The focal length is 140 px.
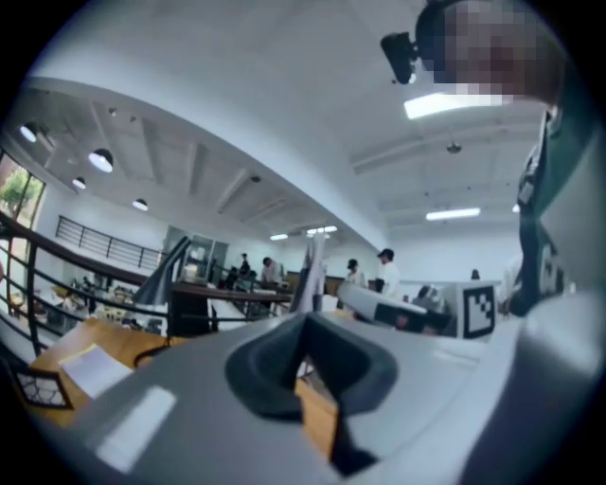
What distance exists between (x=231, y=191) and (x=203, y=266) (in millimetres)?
3081

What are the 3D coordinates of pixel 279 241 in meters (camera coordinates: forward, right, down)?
(5.868, -1.004, -0.053)

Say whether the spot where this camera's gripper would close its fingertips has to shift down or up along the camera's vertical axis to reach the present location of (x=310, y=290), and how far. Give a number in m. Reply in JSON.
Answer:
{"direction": "down", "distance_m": 0.336}

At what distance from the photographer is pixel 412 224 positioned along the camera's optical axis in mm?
3830

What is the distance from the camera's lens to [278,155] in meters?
1.30

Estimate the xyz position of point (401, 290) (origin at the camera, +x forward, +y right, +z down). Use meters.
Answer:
(3.548, 2.824, 1.387)

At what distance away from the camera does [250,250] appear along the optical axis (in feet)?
18.48

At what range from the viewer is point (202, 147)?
2.26 meters

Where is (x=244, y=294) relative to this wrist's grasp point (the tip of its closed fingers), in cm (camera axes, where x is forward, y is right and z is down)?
(95.7, -48.5, 36.4)

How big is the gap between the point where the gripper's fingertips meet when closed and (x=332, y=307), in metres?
2.10

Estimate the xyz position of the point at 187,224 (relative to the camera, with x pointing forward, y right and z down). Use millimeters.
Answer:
(4036, -3913, -620)

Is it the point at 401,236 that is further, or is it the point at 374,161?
the point at 401,236

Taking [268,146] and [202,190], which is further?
[202,190]

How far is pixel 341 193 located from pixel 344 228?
23.14 inches

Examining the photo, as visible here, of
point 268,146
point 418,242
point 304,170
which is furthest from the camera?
point 418,242

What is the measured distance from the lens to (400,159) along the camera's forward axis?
202.9 centimetres

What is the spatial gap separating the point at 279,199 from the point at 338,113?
2.54 metres

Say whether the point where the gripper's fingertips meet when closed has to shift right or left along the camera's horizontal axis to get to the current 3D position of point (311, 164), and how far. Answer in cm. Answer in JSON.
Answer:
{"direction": "right", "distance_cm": 9.2}

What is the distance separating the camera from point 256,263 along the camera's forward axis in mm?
5536

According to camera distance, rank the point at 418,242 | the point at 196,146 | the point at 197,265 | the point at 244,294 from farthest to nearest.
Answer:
1. the point at 197,265
2. the point at 418,242
3. the point at 196,146
4. the point at 244,294

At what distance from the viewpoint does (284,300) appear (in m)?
1.29

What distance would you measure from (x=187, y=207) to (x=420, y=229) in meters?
7.55

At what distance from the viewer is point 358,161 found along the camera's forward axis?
7.727 ft

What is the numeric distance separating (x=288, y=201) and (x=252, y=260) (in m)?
3.09

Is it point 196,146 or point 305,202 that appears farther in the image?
point 196,146

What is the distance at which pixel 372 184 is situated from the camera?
2.94m

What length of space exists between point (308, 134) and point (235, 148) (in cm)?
108.4
